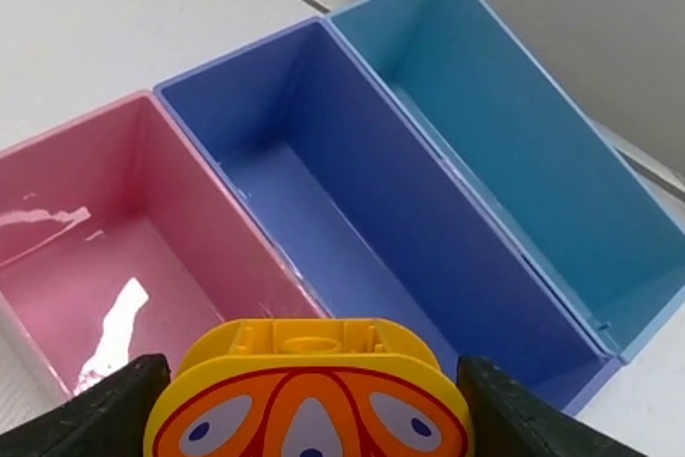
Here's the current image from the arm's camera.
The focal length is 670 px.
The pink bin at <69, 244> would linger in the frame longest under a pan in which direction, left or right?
left
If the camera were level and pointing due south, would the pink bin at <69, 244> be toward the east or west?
east
